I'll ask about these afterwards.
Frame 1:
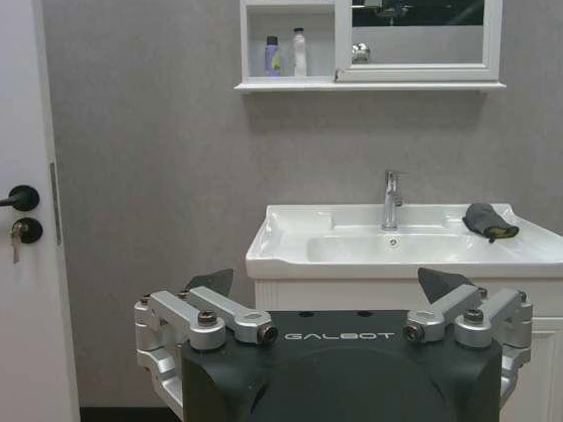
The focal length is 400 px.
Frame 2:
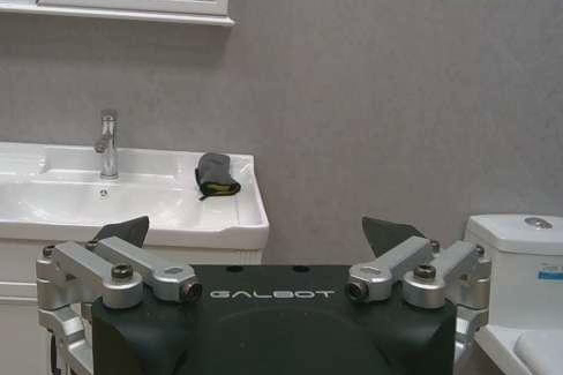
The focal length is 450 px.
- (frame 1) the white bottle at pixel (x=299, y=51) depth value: 114.8 cm
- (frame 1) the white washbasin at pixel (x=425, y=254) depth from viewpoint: 113.1 cm
